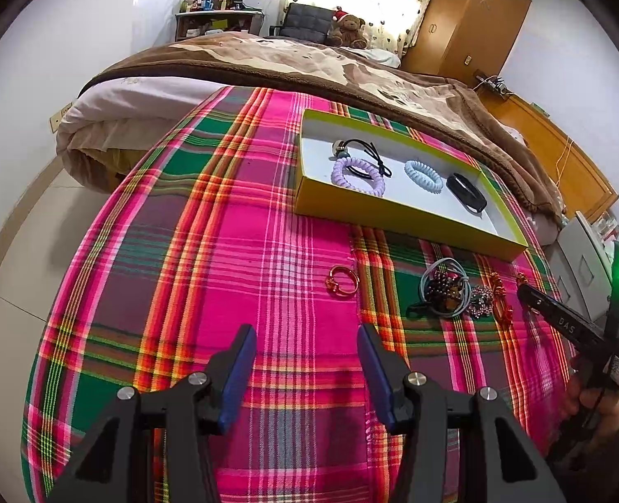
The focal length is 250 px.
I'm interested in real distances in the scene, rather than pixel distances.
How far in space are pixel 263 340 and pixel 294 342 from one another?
0.017m

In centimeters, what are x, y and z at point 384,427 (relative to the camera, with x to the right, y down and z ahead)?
(4.2, 9.6, 11.0)

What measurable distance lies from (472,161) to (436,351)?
17.21 inches

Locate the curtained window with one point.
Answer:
(375, 10)

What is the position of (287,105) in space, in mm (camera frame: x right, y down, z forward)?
(-32, -213, 325)

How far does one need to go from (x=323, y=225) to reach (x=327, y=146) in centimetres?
12.7

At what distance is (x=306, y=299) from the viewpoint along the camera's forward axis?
0.150 metres

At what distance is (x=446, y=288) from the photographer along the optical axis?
0.516ft

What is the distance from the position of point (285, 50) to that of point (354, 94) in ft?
2.442

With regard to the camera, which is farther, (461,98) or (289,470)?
(461,98)

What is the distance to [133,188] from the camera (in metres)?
0.164

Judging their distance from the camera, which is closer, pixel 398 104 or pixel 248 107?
pixel 248 107

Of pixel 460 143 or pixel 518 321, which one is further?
pixel 460 143

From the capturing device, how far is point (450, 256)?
212 millimetres

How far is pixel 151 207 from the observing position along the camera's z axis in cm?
15.9

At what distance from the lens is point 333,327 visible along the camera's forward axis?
0.472 ft

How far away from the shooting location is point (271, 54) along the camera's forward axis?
755 millimetres

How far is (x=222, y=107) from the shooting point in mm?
282
